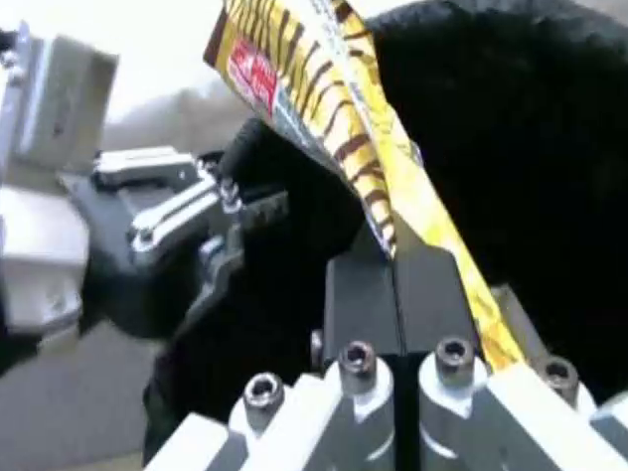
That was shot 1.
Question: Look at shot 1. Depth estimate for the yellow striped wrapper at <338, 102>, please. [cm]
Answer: 13.1

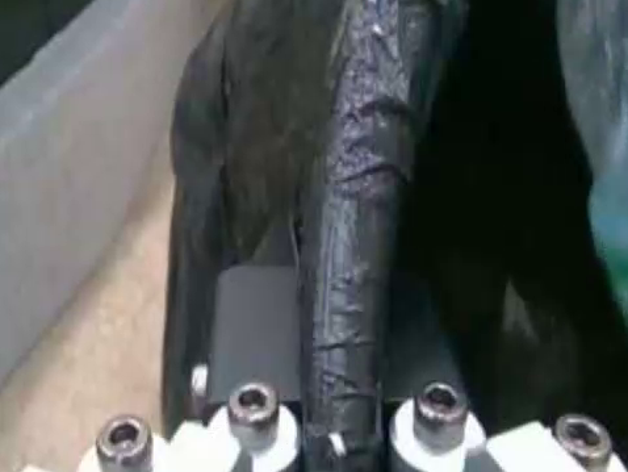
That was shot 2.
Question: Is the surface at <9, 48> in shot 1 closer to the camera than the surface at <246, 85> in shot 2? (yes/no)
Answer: no

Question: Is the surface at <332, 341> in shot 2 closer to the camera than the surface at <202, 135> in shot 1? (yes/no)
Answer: yes

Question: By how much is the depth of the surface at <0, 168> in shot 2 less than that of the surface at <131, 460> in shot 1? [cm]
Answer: 16.8

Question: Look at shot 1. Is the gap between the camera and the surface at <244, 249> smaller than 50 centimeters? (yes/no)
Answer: yes

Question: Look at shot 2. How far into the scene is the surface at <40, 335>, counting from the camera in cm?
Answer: 59.0

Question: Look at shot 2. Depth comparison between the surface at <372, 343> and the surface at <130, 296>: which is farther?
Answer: surface at <130, 296>

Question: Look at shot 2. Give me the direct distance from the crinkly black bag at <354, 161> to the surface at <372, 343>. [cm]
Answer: 2.1

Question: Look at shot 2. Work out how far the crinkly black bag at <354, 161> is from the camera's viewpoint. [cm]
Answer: 10.0

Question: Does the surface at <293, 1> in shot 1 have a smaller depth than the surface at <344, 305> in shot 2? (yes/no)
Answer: no

